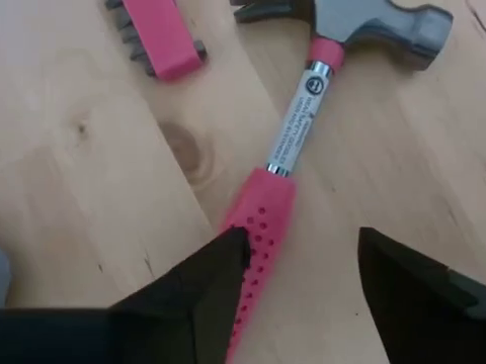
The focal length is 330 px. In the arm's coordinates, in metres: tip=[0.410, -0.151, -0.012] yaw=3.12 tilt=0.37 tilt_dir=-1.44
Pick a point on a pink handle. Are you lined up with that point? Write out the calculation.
Pink handle: at (260, 211)
Going straight down, the gripper lands at: (300, 239)
Offset right in the image ≈ -0.012 m
Offset up in the image ≈ 0.010 m
Image right, in the arm's axes = (cos(yaw), sin(yaw)) = (cos(3.12), sin(3.12)) = (-1.000, 0.022)
Image up, in the arm's axes = (-sin(yaw), cos(yaw)) = (-0.022, -1.000)
Move = offset right × image right + offset up × image up = -0.012 × (-1.000, 0.022) + 0.010 × (-0.022, -1.000) = (0.012, -0.010) m
Target = tip + move = (0.410, -0.151) + (0.012, -0.010) = (0.422, -0.161) m
Distance to move = √(0.012² + (-0.010)²) = 0.016 m
Lined up (within 0.02 m)? 0.016 < 0.02, so yes
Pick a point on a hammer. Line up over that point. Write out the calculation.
Hammer: at (348, 21)
Going straight down, the gripper lands at: (300, 239)
Offset right in the image ≈ 0.014 m
Offset up in the image ≈ 0.066 m
Image right, in the arm's axes = (cos(yaw), sin(yaw)) = (cos(3.12), sin(3.12)) = (-1.000, 0.022)
Image up, in the arm's axes = (-sin(yaw), cos(yaw)) = (-0.022, -1.000)
Move = offset right × image right + offset up × image up = 0.014 × (-1.000, 0.022) + 0.066 × (-0.022, -1.000) = (-0.015, -0.066) m
Target = tip + move = (0.410, -0.151) + (-0.015, -0.066) = (0.395, -0.217) m
Distance to move = √((-0.015)² + (-0.066)²) = 0.068 m
Lined up to begin with (within 0.02 m)? 0.068 ≥ 0.02, so no
